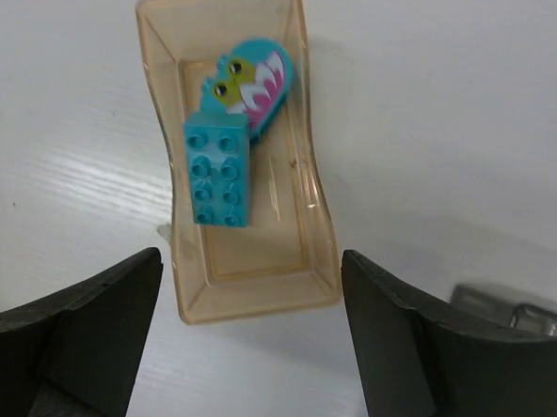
what sideways move puts the gripper in line with the small teal brick seen at [216, 137] in cm? A rough figure will do.
Answer: Left by 2 centimetres
The teal oval lego seen at [250, 84] — how far ahead of the fingertips along the approach axis in cm? A rough figure will do.
Answer: 10 centimetres
Can you confirm the jaws are lined up with the teal oval lego seen at [250, 84] to within 3 centimetres? Answer yes or no.
Answer: Yes
how far forward must the claw go to be level with the small teal brick seen at [216, 137]
Answer in cm. A rough figure will do.
Answer: 6 centimetres
